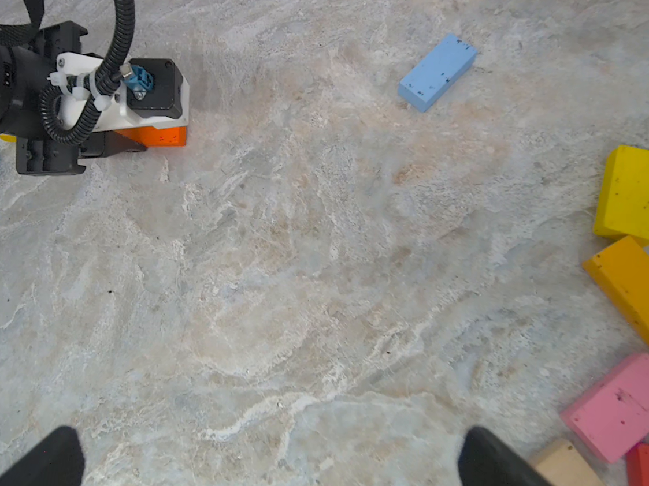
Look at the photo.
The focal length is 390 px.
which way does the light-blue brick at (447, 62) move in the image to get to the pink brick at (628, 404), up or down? down
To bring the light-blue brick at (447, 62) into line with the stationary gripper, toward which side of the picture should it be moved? left
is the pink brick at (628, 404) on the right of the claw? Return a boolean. true
